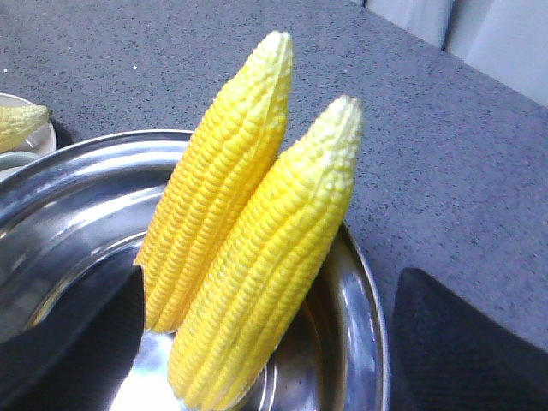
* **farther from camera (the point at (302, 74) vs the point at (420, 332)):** point at (302, 74)
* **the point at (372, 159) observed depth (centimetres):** 41.0
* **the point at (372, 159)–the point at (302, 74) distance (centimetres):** 13.6
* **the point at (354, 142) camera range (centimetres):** 18.3
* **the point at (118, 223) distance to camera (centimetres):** 27.7
